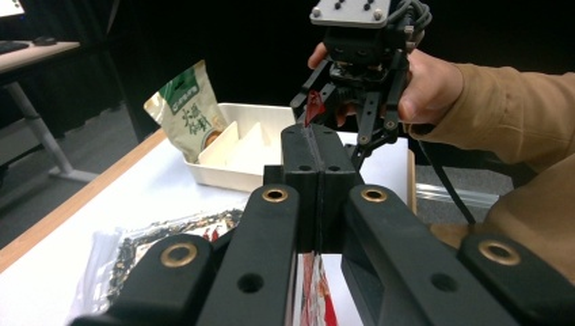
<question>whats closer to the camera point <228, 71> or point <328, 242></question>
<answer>point <328, 242></answer>
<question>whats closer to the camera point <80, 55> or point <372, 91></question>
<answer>point <372, 91></answer>
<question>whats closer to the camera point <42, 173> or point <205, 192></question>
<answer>point <205, 192></answer>
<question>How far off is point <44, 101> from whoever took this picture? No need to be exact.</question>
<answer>204 cm</answer>
